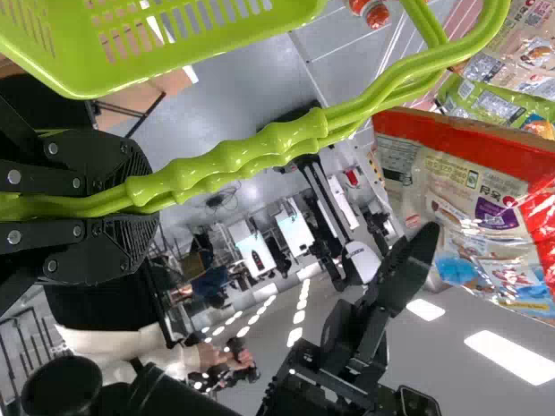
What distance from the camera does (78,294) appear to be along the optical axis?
1.143 m

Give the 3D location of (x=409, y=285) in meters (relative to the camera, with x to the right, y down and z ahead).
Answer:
(0.114, 0.067, 0.304)

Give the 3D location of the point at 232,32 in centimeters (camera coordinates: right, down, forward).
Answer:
(-3.6, -13.9, 27.6)

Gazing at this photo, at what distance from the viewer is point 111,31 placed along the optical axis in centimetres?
28.1

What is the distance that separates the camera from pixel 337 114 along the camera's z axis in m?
0.142

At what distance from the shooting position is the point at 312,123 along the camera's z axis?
13.7cm

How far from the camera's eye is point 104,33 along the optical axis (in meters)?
0.281

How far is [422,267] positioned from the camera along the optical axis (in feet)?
0.986

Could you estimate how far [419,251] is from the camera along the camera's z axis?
30.3cm

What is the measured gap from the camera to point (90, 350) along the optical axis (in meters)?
1.140
